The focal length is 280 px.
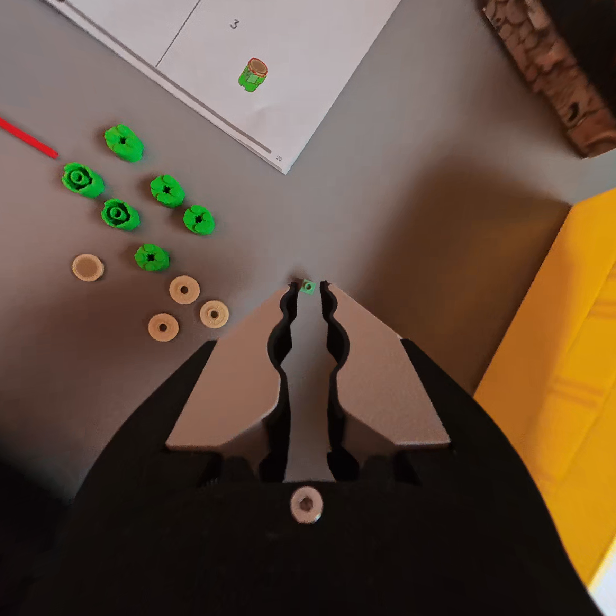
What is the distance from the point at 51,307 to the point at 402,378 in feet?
0.67

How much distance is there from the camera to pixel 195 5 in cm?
16.7

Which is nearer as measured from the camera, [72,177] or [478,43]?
[72,177]

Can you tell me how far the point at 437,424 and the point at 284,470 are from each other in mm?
156

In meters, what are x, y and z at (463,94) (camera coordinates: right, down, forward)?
(0.106, -0.144, 0.189)

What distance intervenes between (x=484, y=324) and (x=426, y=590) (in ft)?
0.65

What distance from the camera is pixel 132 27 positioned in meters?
0.16

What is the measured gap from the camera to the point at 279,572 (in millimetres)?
42

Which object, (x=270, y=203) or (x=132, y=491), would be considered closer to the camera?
(x=132, y=491)

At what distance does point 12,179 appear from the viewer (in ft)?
0.54

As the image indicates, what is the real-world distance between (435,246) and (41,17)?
268 mm

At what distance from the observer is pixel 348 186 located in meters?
0.18

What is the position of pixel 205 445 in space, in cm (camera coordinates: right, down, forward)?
(-2.3, 3.2, 6.4)

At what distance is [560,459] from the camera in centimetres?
12.8

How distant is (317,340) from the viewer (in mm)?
189

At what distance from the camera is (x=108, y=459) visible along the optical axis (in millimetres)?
61

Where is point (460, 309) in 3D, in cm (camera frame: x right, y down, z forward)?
(11.0, 0.2, 19.8)

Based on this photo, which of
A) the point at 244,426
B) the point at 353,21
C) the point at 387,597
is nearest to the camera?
the point at 387,597

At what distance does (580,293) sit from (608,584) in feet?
0.46

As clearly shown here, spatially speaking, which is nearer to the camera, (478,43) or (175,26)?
(175,26)

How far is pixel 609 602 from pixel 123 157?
13.29 inches

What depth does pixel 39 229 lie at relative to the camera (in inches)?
6.54

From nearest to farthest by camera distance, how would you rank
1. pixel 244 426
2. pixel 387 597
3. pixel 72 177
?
1. pixel 387 597
2. pixel 244 426
3. pixel 72 177
